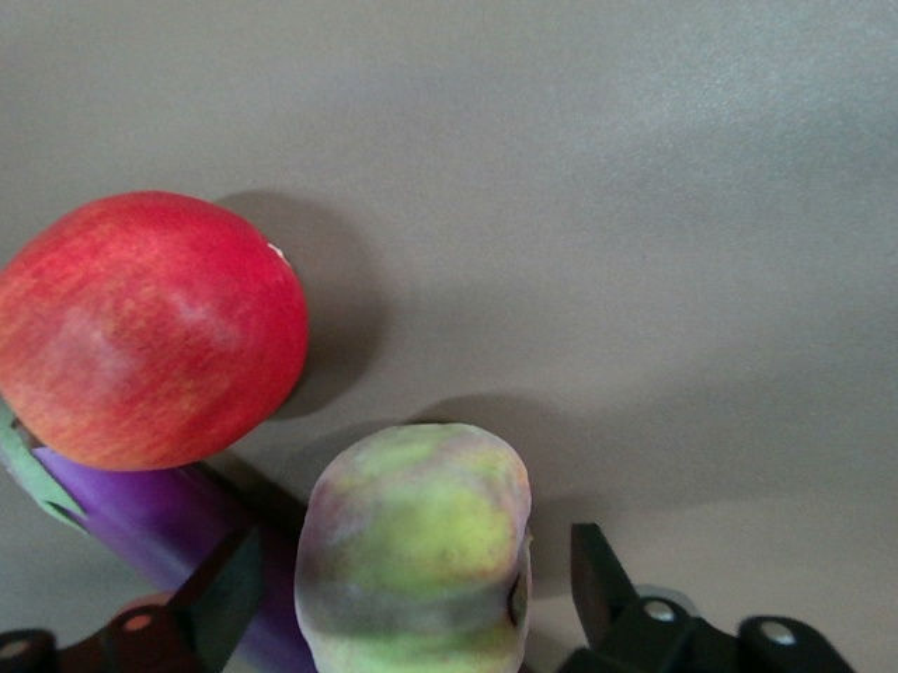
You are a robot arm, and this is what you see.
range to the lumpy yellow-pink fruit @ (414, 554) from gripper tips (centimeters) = 4.1
